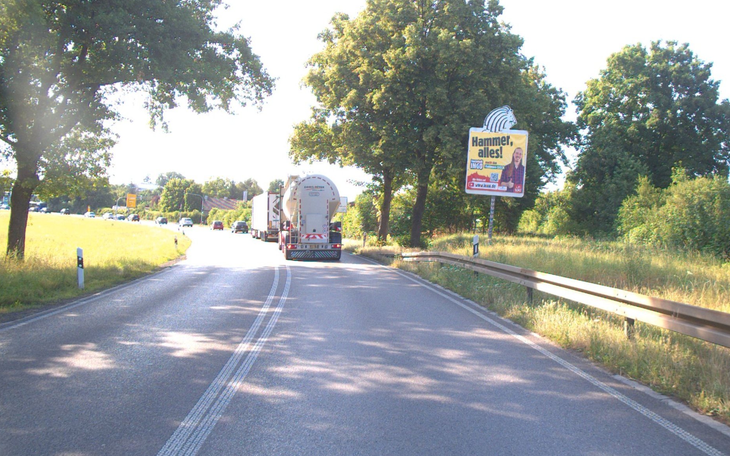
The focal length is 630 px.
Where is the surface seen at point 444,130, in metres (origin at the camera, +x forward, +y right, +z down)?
(28.43, 3.58, -4.16)

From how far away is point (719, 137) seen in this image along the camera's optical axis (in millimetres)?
49247

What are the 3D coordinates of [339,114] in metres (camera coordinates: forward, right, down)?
(31.51, -1.28, -5.38)

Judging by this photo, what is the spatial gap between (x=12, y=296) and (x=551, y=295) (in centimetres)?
1086

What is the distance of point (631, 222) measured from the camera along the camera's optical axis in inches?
1588

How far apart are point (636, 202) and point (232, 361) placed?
125 feet

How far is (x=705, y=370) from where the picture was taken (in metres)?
6.22

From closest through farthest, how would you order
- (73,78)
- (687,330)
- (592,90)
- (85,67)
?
(687,330) → (85,67) → (73,78) → (592,90)

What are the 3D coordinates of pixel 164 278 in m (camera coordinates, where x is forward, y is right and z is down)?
(19.03, -5.99, 1.43)

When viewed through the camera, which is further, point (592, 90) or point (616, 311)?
point (592, 90)

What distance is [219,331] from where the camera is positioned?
30.6 ft

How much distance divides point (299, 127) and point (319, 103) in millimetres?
1571

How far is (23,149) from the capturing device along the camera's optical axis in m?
21.9

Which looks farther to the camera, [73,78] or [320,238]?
[320,238]

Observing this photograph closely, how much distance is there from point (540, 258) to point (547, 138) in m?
42.5

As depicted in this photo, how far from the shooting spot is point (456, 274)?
56.3ft

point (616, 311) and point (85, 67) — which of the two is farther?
point (85, 67)

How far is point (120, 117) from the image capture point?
79.6 ft

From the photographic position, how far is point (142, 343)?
8463mm

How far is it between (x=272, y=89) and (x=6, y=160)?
10.3 meters

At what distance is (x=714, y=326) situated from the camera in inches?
247

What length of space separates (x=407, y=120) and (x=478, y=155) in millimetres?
4123

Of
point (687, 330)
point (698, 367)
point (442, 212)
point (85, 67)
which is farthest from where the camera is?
point (442, 212)
